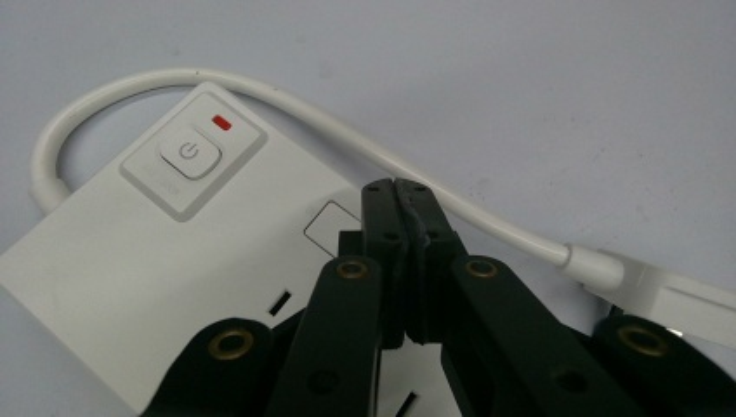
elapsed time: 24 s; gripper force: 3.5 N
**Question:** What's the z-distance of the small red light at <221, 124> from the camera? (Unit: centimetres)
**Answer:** 12.0

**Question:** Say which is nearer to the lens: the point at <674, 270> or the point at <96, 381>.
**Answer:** point at <96, 381>

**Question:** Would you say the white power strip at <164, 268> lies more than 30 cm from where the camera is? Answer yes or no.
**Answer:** no

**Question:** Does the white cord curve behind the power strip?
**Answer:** Yes, it does.

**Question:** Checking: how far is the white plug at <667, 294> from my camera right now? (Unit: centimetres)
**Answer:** 10.5

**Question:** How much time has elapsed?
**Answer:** The elapsed time is 24 s.

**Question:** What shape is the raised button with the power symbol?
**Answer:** A rounded square.

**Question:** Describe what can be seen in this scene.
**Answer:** A white power strip with a power button and a small red indicator lies on a pale, plain surface. Its white cord loops around behind it toward a white piece at the right. A black gripper with brass-colored rings at its joints reaches in from the bottom of the view.

